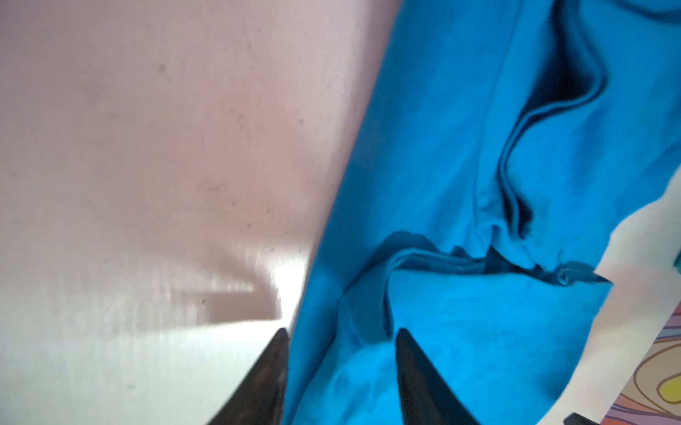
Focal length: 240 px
> What's the distance to the spot at pixel (482,349) from the camera position? I need it in centimeters.
14.8cm.
> Estimate the real-world distance between the spot at pixel (112,372) and the spot at pixel (162,102). I need it in centimeters.
8.9cm.
> Let me know the depth of the spot at pixel (278,315). I need it in centimeters.
10.3cm.
> depth of the spot at pixel (112,372)
I need it in centimeters.
8.4cm.
> Guess how far the spot at pixel (444,18) is from the lens. I need it in centimeters.
7.5cm.
